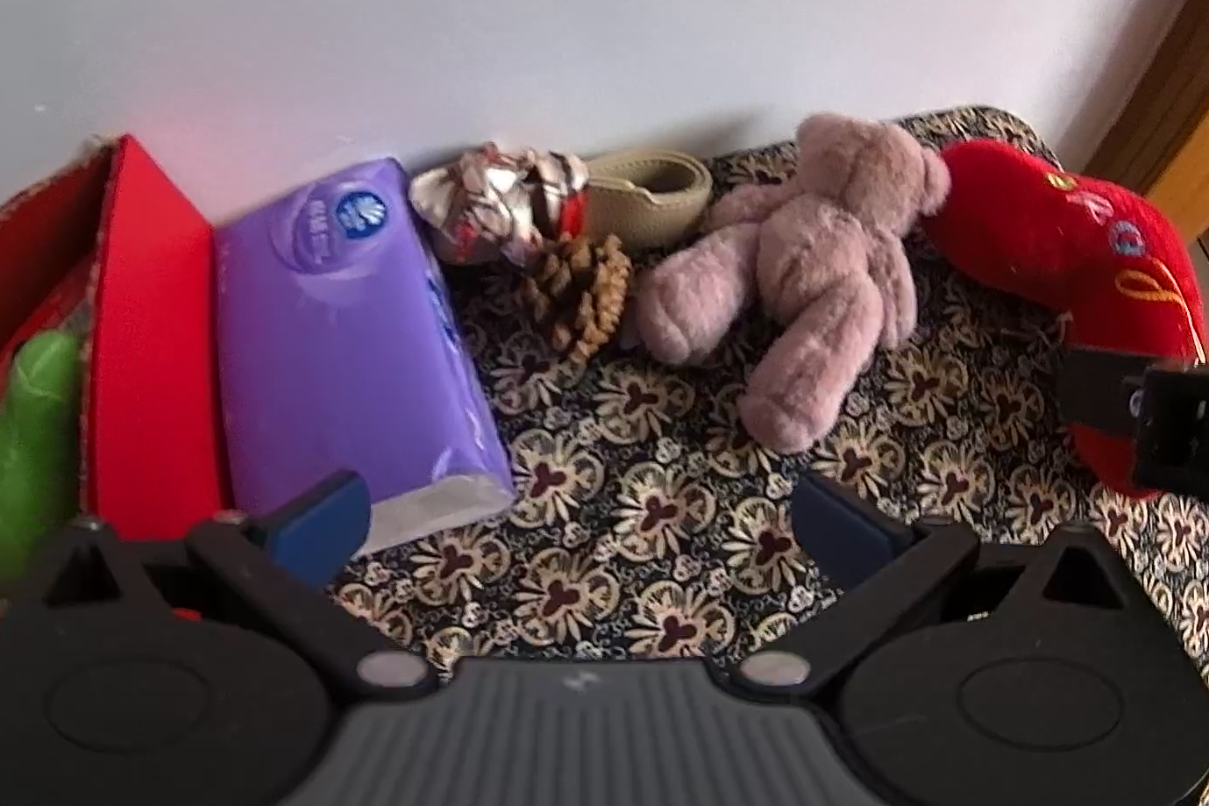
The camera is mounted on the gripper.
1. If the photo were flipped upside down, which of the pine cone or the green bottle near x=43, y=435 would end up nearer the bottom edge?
The pine cone.
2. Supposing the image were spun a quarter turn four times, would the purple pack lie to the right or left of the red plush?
Left.
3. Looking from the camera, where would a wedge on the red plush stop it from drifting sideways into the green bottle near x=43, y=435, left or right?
Left.
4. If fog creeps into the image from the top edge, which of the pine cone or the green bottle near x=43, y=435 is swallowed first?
The pine cone.
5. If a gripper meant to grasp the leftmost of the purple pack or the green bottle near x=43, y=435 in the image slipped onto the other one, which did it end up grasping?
The purple pack.
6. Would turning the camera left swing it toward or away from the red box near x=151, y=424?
Toward.
